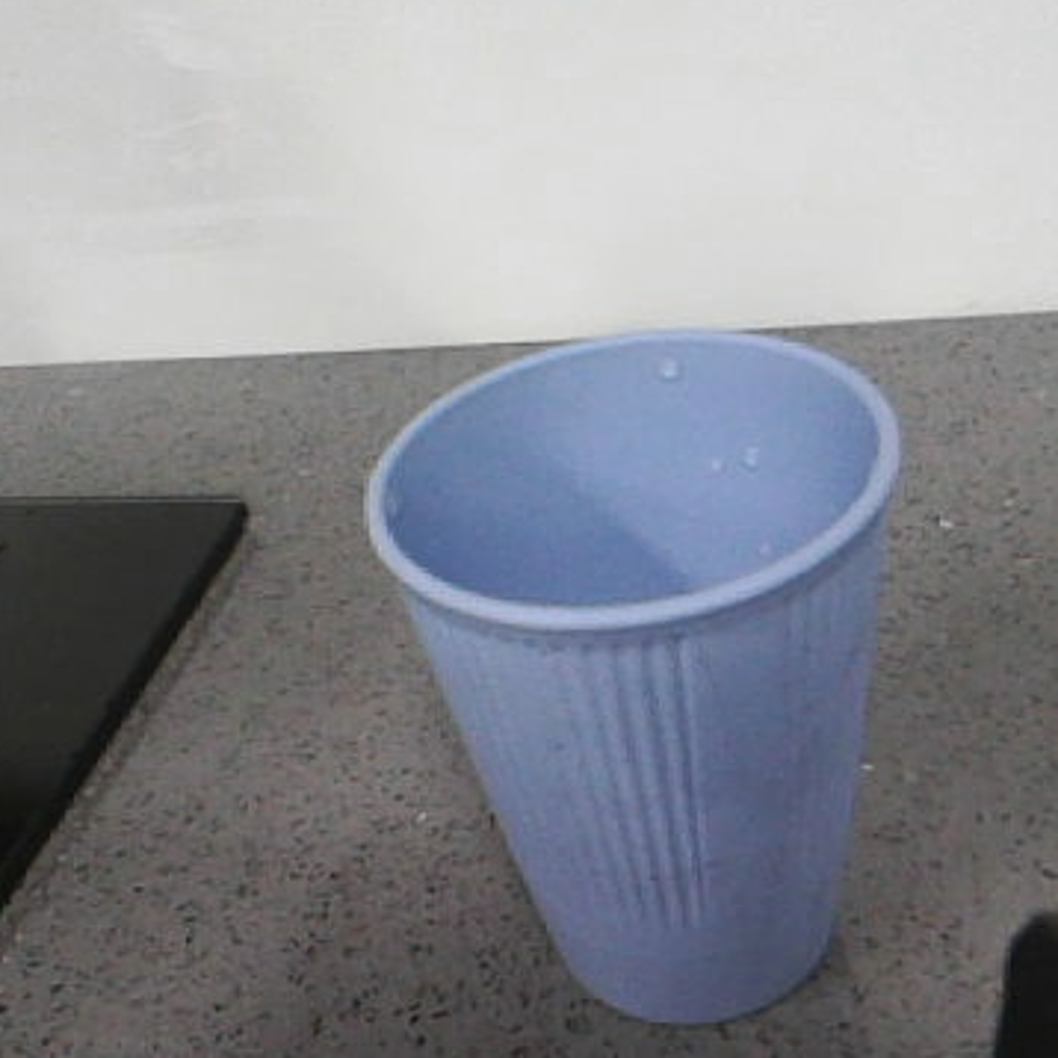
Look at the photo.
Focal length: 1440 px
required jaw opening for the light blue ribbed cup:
70 millimetres.
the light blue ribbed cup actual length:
116 millimetres.
